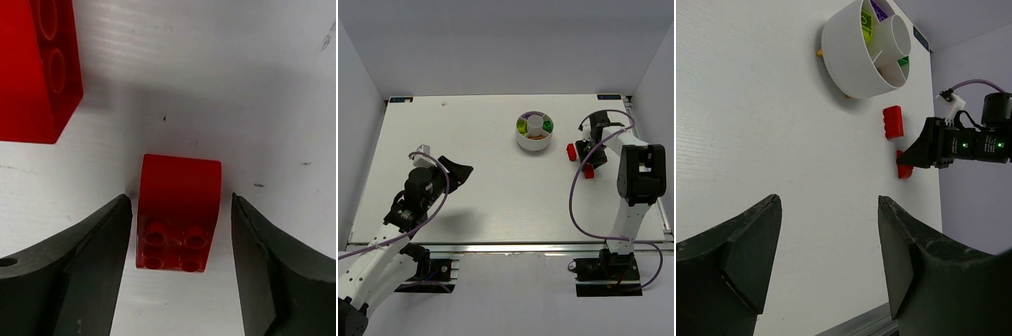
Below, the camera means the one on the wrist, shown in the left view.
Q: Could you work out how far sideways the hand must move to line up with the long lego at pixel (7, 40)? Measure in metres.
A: 0.038 metres left
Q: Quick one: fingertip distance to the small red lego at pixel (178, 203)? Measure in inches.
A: 0.8 inches
